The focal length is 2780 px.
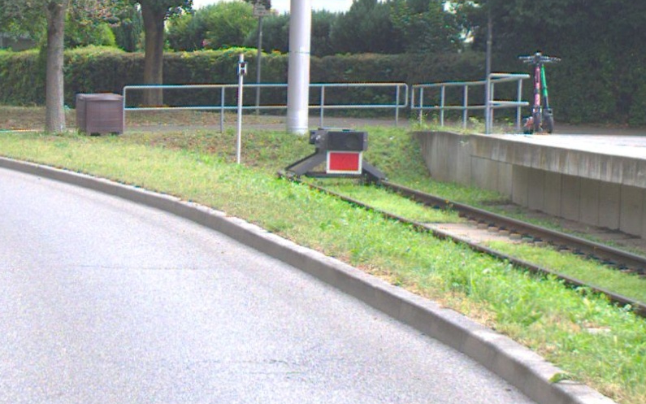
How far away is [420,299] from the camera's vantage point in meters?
17.5

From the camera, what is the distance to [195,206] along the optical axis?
29.3m

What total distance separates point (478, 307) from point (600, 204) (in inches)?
867

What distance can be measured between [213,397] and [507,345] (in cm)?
210

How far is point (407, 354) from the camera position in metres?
15.4

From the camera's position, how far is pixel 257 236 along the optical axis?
25.2 meters

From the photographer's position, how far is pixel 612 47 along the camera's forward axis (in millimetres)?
60877

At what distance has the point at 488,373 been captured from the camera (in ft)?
47.3

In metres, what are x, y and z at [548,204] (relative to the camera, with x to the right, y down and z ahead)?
(3.42, 0.03, 42.64)

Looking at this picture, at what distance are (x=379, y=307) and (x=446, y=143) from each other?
34.0 metres

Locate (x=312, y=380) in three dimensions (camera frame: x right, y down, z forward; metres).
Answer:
(-0.06, 0.90, 14.17)

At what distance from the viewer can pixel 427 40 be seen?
65.5 meters

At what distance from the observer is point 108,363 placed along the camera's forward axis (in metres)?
14.7

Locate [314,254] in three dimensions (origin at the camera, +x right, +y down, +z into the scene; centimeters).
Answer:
(-6, 41, 2204)

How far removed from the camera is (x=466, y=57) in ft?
207

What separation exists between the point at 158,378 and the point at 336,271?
689 cm

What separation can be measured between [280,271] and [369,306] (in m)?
2.88
